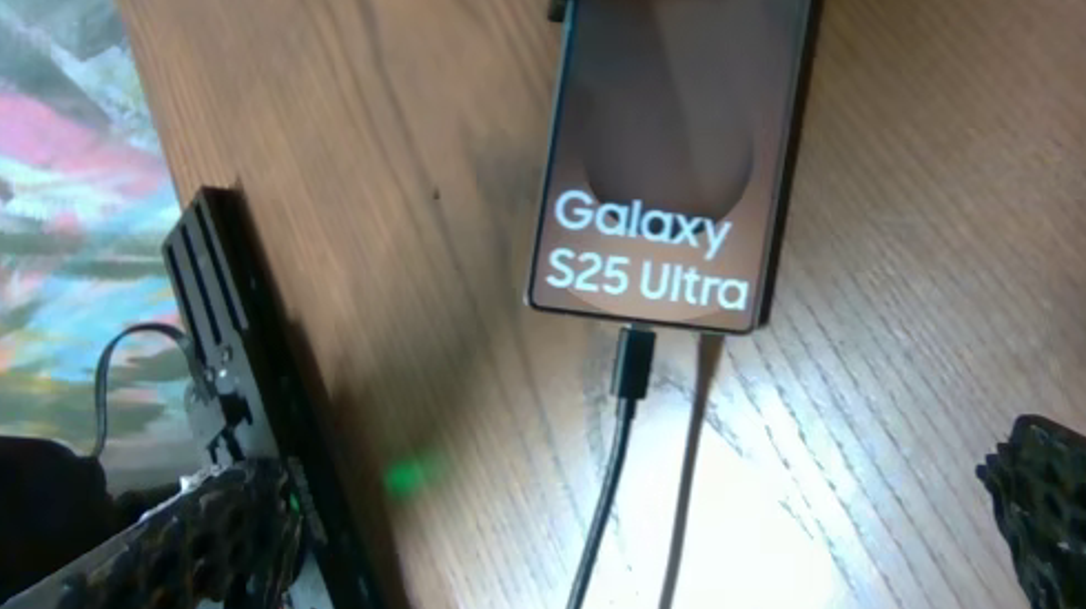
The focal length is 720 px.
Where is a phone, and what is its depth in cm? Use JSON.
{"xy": [690, 7], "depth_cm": 22.6}
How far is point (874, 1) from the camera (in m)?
0.228
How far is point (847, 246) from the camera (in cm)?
22.7
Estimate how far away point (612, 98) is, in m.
0.225
